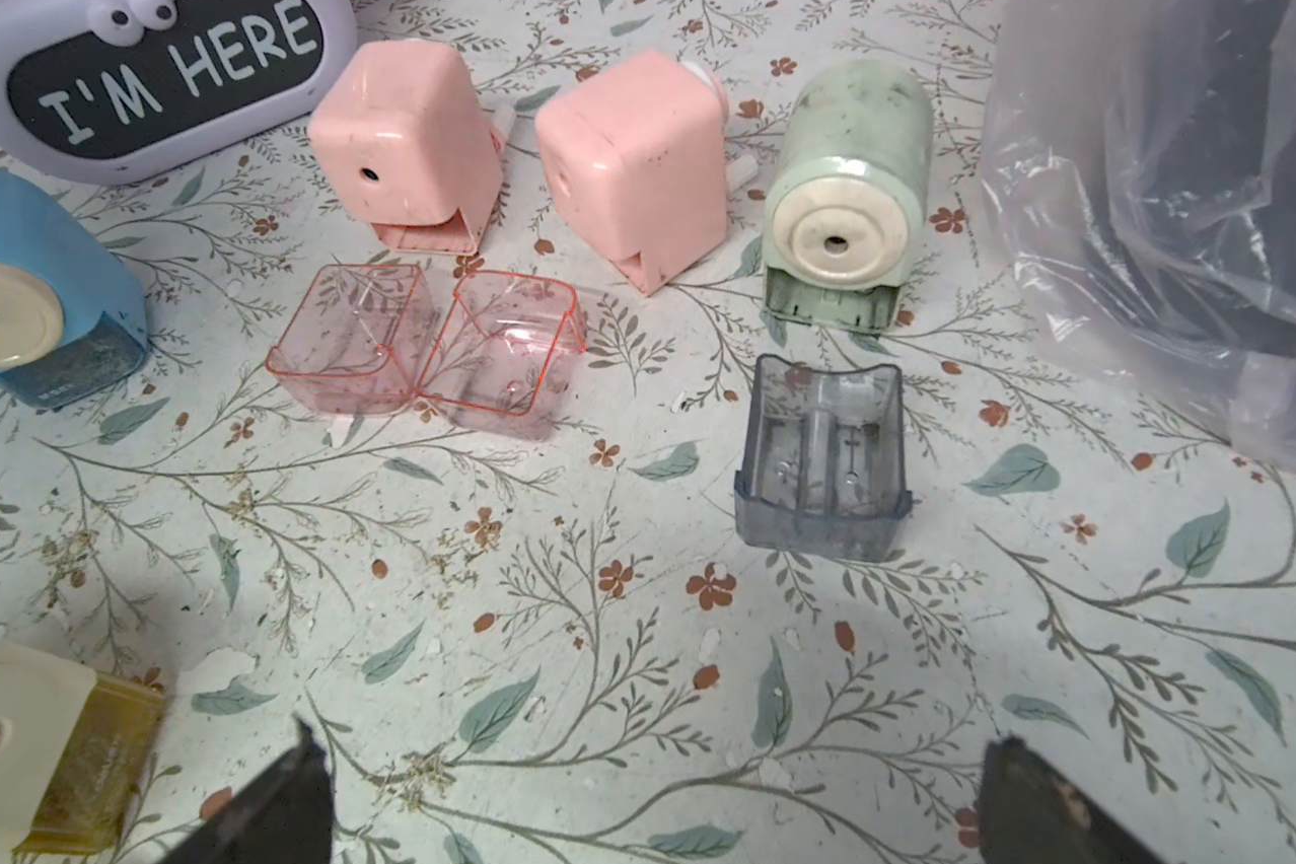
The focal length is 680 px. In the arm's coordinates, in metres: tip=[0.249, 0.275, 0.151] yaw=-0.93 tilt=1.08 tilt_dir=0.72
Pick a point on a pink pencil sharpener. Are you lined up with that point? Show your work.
Pink pencil sharpener: at (632, 135)
Spot straight below the gripper: (732, 861)
Gap right in the picture ≈ -0.021 m
Gap up in the picture ≈ 0.216 m
Picture right, in the arm's axes = (cos(yaw), sin(yaw)) = (cos(-0.93), sin(-0.93)) = (0.598, -0.802)
Picture up, in the arm's axes = (-sin(yaw), cos(yaw)) = (0.802, 0.598)
Move = gap right × picture right + gap up × picture up = -0.021 × (0.598, -0.802) + 0.216 × (0.802, 0.598) = (0.161, 0.146) m
Target = tip + move = (0.249, 0.275) + (0.161, 0.146) = (0.410, 0.421) m
Distance to move = √(0.161² + 0.146²) = 0.217 m
Lined up (within 0.02 m)? 0.217 ≥ 0.02, so no
